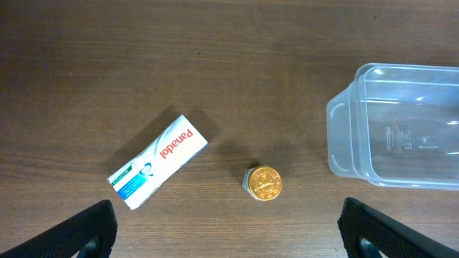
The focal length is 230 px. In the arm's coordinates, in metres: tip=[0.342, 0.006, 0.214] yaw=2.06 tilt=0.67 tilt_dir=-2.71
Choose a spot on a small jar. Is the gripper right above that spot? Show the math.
Small jar: at (262, 183)
Spot straight below the gripper: (220, 189)
Error right in the image ~ 0.047 m
Error up in the image ~ 0.009 m
Image right, in the arm's axes = (cos(yaw), sin(yaw)) = (cos(2.06), sin(2.06)) = (-0.470, 0.883)
Image up, in the arm's axes = (-sin(yaw), cos(yaw)) = (-0.883, -0.470)
Move = error right * image right + error up * image up = 0.047 * (-0.470, 0.883) + 0.009 * (-0.883, -0.470) = (-0.030, 0.037) m
Goal = tip + move = (0.342, 0.006) + (-0.030, 0.037) = (0.312, 0.043) m
Distance to move = sqrt((-0.030)**2 + 0.037**2) = 0.048 m
Lined up (within 0.02 m)? 0.048 >= 0.02, so no
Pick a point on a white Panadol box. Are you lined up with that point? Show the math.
White Panadol box: at (139, 178)
Spot straight below the gripper: (220, 189)
Error right in the image ~ -0.098 m
Error up in the image ~ 0.014 m
Image right, in the arm's axes = (cos(yaw), sin(yaw)) = (cos(2.06), sin(2.06)) = (-0.470, 0.883)
Image up, in the arm's axes = (-sin(yaw), cos(yaw)) = (-0.883, -0.470)
Move = error right * image right + error up * image up = -0.098 * (-0.470, 0.883) + 0.014 * (-0.883, -0.470) = (0.034, -0.093) m
Goal = tip + move = (0.342, 0.006) + (0.034, -0.093) = (0.376, -0.087) m
Distance to move = sqrt(0.034**2 + (-0.093)**2) = 0.099 m
Lined up (within 0.02 m)? 0.099 >= 0.02, so no
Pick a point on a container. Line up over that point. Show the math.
Container: at (392, 115)
Spot straight below the gripper: (220, 189)
Error right in the image ~ 0.258 m
Error up in the image ~ 0.112 m
Image right, in the arm's axes = (cos(yaw), sin(yaw)) = (cos(2.06), sin(2.06)) = (-0.470, 0.883)
Image up, in the arm's axes = (-sin(yaw), cos(yaw)) = (-0.883, -0.470)
Move = error right * image right + error up * image up = 0.258 * (-0.470, 0.883) + 0.112 * (-0.883, -0.470) = (-0.220, 0.175) m
Goal = tip + move = (0.342, 0.006) + (-0.220, 0.175) = (0.122, 0.181) m
Distance to move = sqrt((-0.220)**2 + 0.175**2) = 0.281 m
Already lined up (within 0.02 m)? 0.281 >= 0.02, so no
